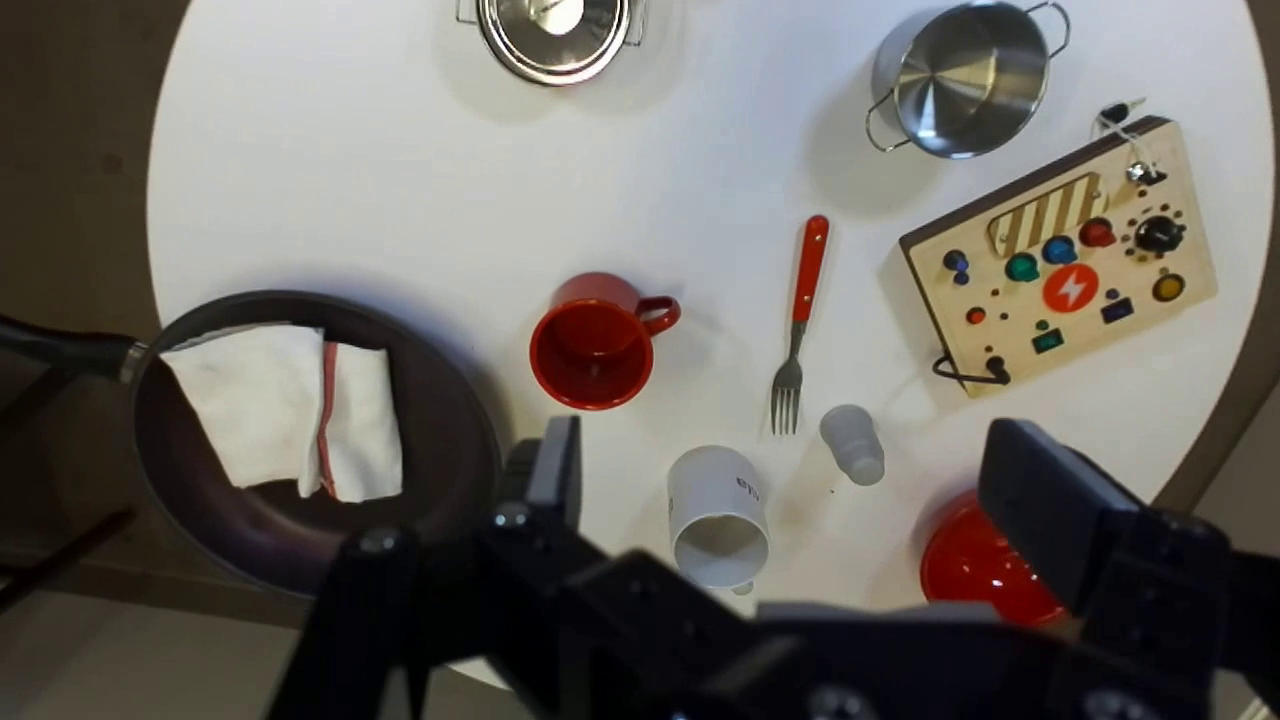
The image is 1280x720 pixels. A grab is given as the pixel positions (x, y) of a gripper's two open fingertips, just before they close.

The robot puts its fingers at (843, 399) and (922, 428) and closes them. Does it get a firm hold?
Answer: No

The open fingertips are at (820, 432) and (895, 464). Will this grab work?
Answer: Yes

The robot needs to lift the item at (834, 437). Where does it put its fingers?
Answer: [[823, 461], [888, 436]]

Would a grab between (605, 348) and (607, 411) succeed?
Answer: Yes

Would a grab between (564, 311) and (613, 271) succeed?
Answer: No

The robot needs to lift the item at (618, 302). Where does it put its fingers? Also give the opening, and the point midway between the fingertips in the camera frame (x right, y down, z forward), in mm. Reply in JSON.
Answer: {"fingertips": [[570, 322], [664, 339]], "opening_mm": 77, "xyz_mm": [-18, -26, 596]}

